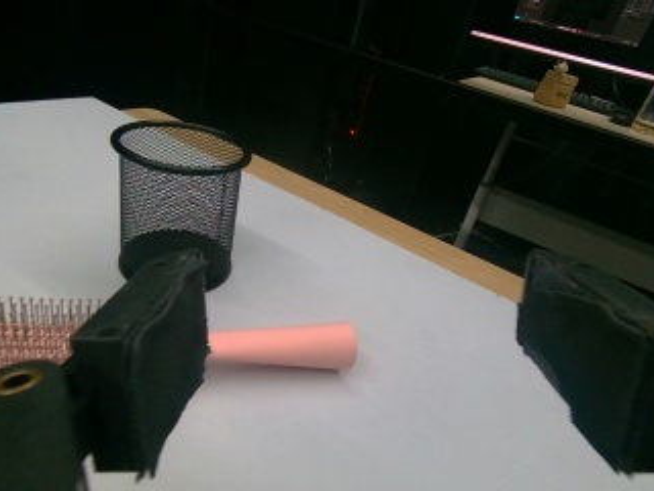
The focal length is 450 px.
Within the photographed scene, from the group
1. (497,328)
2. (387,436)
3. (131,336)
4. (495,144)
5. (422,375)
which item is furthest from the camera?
(495,144)

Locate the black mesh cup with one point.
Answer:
[178,199]

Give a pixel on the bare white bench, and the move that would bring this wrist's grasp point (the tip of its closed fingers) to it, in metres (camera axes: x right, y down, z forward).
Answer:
(424, 410), offset (0.052, 0.095, 0.162)

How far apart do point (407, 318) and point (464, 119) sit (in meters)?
1.473

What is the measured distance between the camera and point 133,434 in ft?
0.213

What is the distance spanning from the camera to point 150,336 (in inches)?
2.62

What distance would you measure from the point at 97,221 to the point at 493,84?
121.7 cm

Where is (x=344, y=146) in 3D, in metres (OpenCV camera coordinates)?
(0.081, -0.465, 2.087)

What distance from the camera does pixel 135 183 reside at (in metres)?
0.276

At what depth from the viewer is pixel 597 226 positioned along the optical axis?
1547mm

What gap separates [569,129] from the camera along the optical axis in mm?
983

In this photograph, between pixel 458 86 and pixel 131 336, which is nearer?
pixel 131 336

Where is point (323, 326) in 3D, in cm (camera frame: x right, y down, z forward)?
(-0.2, 5.0, 27.5)

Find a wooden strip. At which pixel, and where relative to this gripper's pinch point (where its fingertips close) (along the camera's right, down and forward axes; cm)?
(372, 217), offset (4.8, -4.0, 42.9)

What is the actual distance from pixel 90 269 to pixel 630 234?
1691mm

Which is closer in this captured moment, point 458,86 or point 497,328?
point 497,328

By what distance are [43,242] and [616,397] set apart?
0.367m

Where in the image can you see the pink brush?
[287,344]

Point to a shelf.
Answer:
[595,113]

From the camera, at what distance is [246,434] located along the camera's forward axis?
233 mm

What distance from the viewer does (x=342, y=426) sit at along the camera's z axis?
0.251 metres

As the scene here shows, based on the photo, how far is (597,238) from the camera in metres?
1.554
